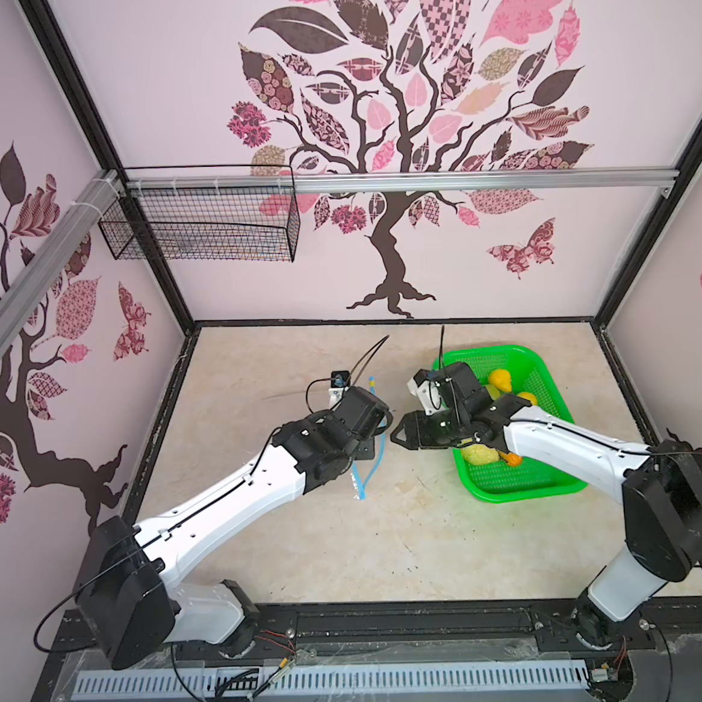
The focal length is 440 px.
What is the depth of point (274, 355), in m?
1.174
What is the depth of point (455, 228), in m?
1.066
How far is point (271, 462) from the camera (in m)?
0.521
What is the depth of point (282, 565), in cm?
84.1
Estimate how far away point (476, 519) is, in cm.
89.3
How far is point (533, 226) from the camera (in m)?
1.078
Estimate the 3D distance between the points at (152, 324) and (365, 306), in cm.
55.2
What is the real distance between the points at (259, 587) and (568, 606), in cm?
55.9
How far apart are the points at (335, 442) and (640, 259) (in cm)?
92.9
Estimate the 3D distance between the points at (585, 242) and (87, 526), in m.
1.294
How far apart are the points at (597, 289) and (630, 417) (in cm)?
38.4
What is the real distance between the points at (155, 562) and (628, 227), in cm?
118.7
